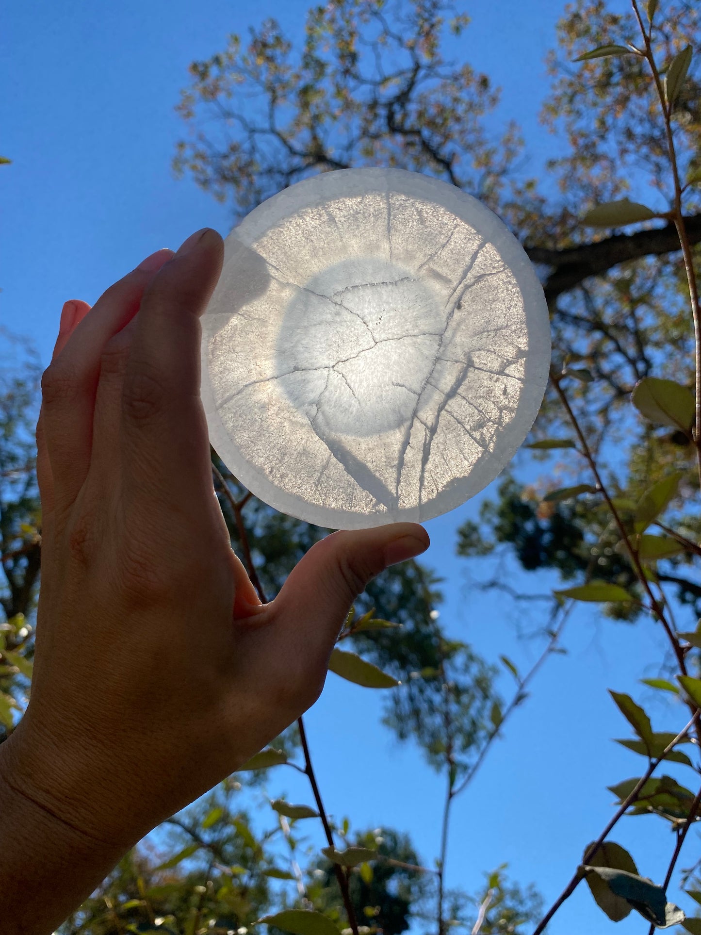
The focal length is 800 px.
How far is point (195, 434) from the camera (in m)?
0.178
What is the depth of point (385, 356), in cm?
21.9
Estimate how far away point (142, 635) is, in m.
0.174
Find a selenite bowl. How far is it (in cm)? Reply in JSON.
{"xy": [373, 348], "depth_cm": 21.8}
